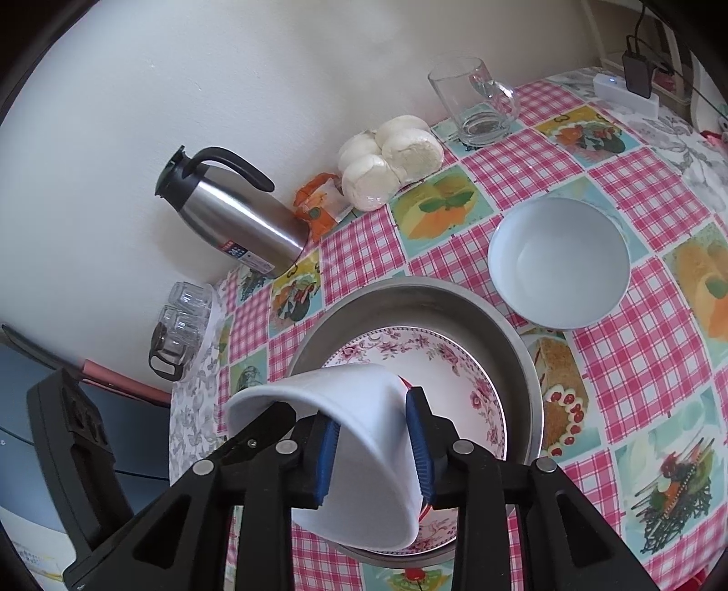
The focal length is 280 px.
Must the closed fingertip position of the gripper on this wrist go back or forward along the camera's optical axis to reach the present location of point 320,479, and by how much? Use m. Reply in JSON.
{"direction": "back", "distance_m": 0.060}

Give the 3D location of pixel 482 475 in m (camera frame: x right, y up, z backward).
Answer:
(0.030, -0.042, -0.062)

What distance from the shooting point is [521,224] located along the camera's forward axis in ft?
0.653

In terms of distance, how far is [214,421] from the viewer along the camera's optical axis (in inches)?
17.64

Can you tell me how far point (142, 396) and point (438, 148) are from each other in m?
1.794

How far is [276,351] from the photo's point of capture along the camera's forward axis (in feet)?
1.316

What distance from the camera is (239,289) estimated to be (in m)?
0.559

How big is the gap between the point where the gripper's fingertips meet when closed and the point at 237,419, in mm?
75

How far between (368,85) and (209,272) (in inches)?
23.40

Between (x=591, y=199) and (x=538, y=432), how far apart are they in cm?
24.1

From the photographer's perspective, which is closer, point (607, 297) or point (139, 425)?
point (607, 297)

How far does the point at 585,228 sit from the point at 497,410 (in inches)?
6.36

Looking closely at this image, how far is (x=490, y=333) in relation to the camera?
0.181 metres

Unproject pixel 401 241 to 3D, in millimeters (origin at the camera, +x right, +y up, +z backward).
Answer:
(39, 97, -333)

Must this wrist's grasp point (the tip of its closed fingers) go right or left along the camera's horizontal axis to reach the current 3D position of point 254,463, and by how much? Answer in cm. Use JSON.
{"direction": "left", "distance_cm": 3.4}

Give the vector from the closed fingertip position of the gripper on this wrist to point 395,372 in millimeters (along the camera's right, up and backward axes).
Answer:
(21, -8, -107)

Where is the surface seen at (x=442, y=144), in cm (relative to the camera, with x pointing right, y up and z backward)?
(11.4, 27.2, -36.0)

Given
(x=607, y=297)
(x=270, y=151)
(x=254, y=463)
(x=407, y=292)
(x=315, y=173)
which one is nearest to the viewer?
(x=254, y=463)

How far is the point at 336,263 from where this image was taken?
387 millimetres

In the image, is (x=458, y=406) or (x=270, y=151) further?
(x=270, y=151)

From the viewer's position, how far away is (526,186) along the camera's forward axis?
0.823ft

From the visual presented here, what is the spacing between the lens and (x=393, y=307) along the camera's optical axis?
248 millimetres

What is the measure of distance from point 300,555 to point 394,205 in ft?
1.560

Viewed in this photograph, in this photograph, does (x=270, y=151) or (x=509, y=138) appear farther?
(x=270, y=151)

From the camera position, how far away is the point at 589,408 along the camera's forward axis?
158mm

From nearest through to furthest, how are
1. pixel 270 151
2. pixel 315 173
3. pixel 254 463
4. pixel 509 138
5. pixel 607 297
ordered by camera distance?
1. pixel 254 463
2. pixel 607 297
3. pixel 509 138
4. pixel 270 151
5. pixel 315 173

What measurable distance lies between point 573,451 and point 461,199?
28.7 cm
